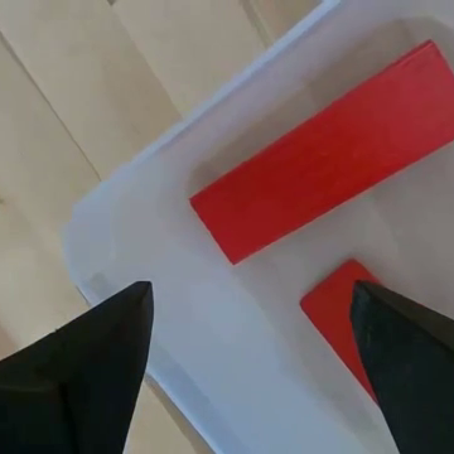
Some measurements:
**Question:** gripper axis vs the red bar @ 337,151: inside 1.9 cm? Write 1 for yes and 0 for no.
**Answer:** 0

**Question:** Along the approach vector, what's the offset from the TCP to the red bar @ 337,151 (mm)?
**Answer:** 31

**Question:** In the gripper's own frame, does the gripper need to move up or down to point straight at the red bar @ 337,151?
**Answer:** up

